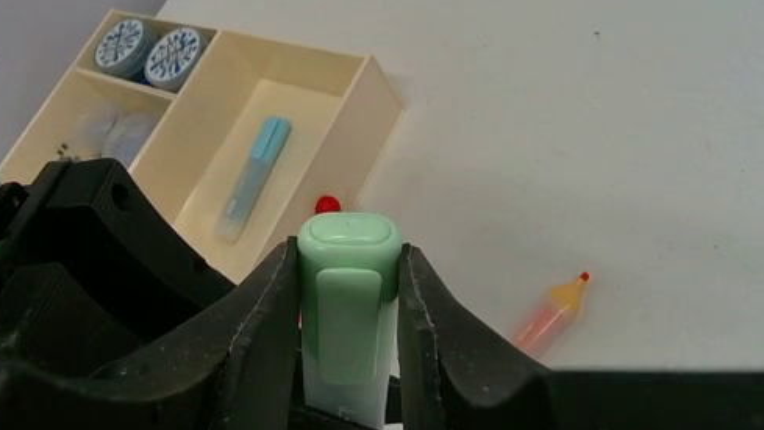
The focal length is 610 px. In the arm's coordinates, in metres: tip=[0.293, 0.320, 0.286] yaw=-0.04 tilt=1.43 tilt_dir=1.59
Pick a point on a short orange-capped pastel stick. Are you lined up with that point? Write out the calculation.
Short orange-capped pastel stick: pixel (558, 310)
Going straight down, the gripper lands at: (351, 261)
Error right in the image ≈ 0.018 m
Error up in the image ≈ 0.070 m, after correcting for the viewing angle (in raw pixels, the point is below the landing spot)
Image right, in the arm's axes = (cos(yaw), sin(yaw)) = (cos(-0.04), sin(-0.04)) = (0.999, -0.040)
Image up, in the arm's axes = (-sin(yaw), cos(yaw)) = (0.040, 0.999)
Move = error right × image right + error up × image up = 0.018 × (0.999, -0.040) + 0.070 × (0.040, 0.999) = (0.021, 0.069) m
Goal = tip + move = (0.293, 0.320) + (0.021, 0.069) = (0.314, 0.389) m
Distance to move = √(0.021² + 0.069²) = 0.072 m
Lined up (within 0.02 m)? 0.072 ≥ 0.02, so no
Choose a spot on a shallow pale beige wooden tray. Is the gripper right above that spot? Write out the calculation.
Shallow pale beige wooden tray: pixel (180, 183)
Going straight down, the gripper lands at: (351, 261)
Error right in the image ≈ -0.288 m
Error up in the image ≈ 0.222 m
Image right, in the arm's axes = (cos(yaw), sin(yaw)) = (cos(-0.04), sin(-0.04)) = (0.999, -0.040)
Image up, in the arm's axes = (-sin(yaw), cos(yaw)) = (0.040, 0.999)
Move = error right × image right + error up × image up = -0.288 × (0.999, -0.040) + 0.222 × (0.040, 0.999) = (-0.279, 0.233) m
Goal = tip + move = (0.293, 0.320) + (-0.279, 0.233) = (0.014, 0.553) m
Distance to move = √((-0.279)² + 0.233²) = 0.363 m
Lined up (within 0.02 m)? 0.363 ≥ 0.02, so no
